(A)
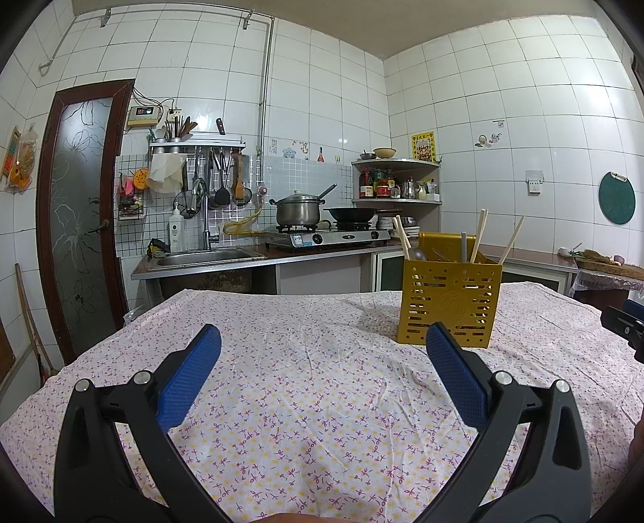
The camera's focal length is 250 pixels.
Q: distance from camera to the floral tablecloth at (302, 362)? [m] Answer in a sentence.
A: The camera is 0.30 meters from the floral tablecloth at (302, 362).
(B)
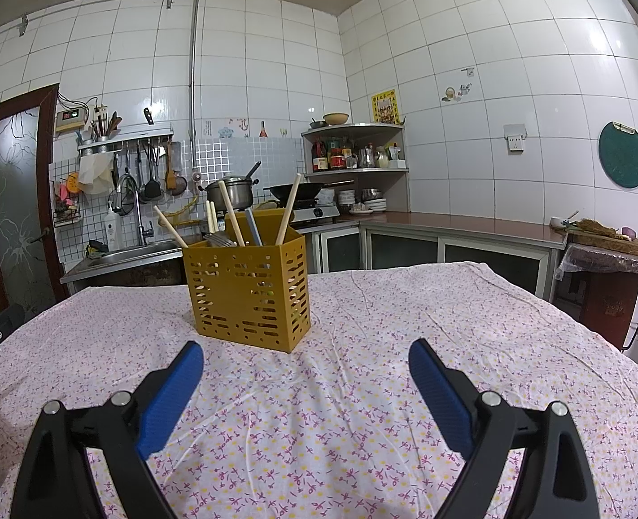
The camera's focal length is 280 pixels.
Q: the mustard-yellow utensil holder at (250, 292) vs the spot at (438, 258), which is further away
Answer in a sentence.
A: The spot at (438, 258) is the farther one.
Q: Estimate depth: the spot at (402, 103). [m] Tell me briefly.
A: Roughly 1.76 meters from the viewpoint.
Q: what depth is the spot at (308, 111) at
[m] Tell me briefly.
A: Roughly 1.96 meters.
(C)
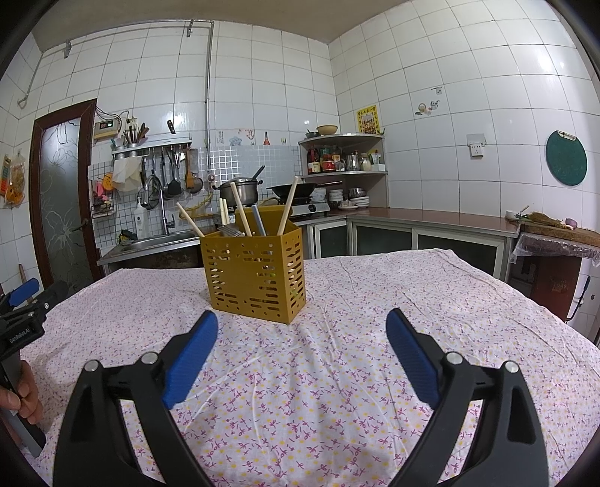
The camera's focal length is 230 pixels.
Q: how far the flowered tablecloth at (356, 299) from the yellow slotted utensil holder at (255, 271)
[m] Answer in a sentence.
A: I'd say 0.18 meters.
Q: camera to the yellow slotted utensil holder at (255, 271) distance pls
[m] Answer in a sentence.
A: It's about 0.33 meters away.
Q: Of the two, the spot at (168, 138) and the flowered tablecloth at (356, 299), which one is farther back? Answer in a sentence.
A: It's the spot at (168, 138).
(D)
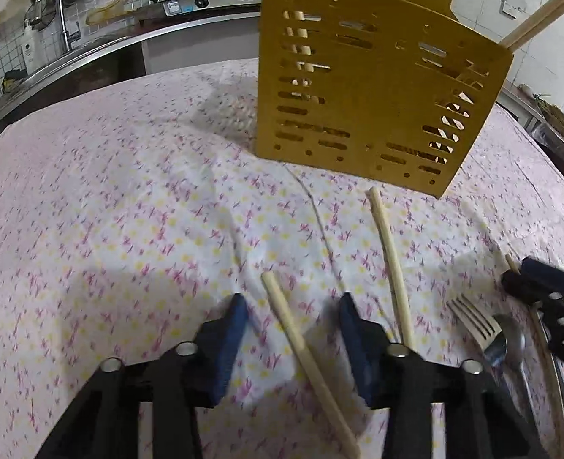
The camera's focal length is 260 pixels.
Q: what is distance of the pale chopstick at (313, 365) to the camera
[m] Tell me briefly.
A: Somewhere near 0.11 meters.
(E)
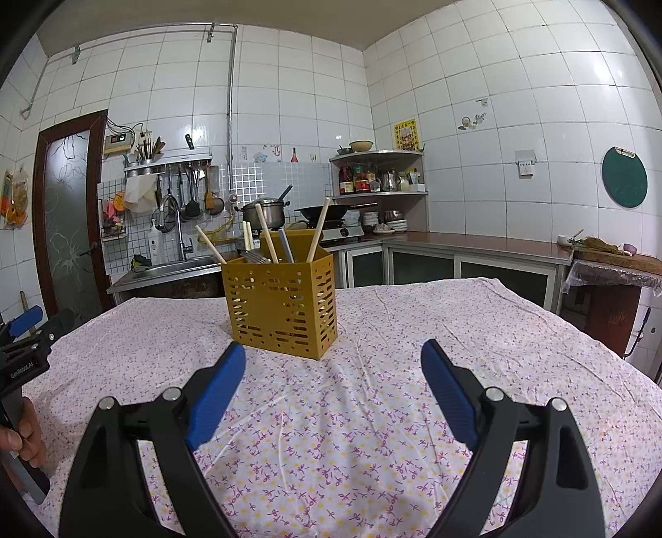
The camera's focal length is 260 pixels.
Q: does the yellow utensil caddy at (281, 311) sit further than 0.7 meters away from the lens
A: No
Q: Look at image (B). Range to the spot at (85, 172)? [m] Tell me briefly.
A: Maybe 1.00 meters.
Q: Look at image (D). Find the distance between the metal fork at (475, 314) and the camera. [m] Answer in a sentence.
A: That's 0.12 meters.
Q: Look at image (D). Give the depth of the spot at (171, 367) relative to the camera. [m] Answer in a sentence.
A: The depth is 0.07 meters.
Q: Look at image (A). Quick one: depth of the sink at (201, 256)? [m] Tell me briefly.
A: About 1.13 meters.
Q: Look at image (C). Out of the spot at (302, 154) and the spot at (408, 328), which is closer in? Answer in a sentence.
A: It's the spot at (408, 328).
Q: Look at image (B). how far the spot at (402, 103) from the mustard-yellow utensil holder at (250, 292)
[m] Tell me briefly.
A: 2.01 meters or so.
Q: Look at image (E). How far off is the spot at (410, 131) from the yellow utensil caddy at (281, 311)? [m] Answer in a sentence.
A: That's roughly 2.08 meters.
